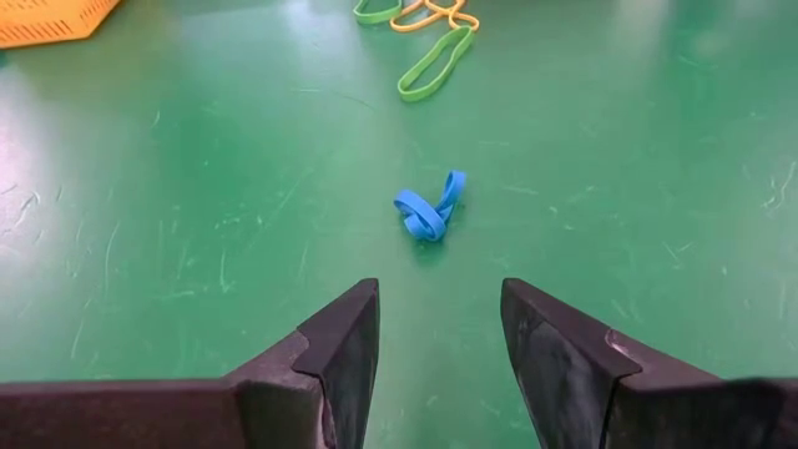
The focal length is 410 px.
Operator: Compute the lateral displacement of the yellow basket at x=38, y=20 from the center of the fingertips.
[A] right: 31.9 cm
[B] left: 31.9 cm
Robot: B
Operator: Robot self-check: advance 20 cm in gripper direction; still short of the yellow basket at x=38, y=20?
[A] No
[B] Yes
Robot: B
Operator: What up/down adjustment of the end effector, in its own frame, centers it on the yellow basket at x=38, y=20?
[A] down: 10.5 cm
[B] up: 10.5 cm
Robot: B
